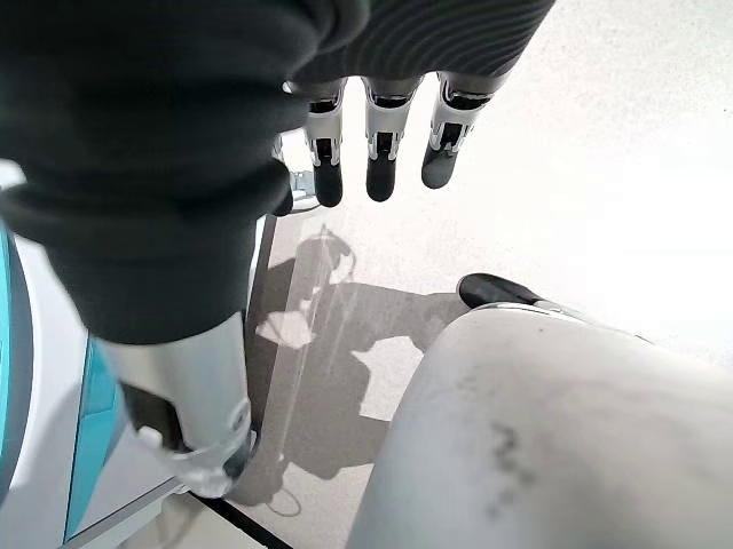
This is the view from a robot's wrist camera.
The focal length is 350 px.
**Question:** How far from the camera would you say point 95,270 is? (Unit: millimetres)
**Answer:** I'd say 53 mm.

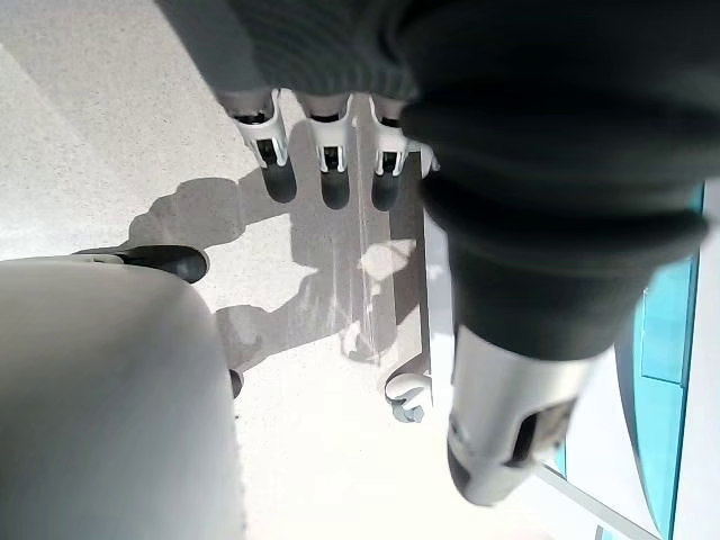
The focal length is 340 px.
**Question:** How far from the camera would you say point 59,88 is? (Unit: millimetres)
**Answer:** I'd say 505 mm.

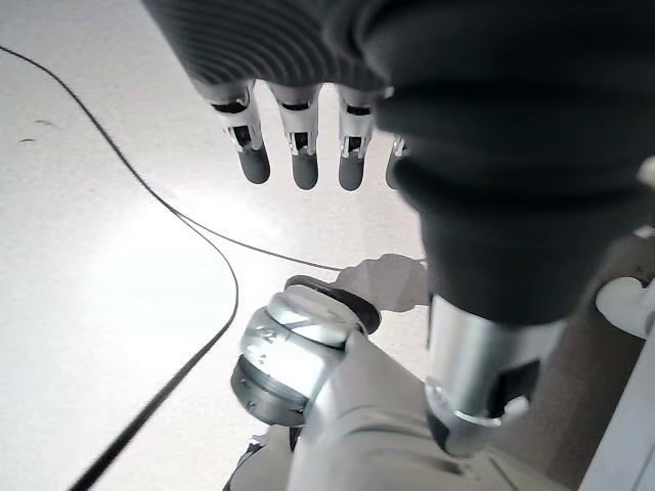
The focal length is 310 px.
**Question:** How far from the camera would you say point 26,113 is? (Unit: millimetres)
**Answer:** I'd say 636 mm.

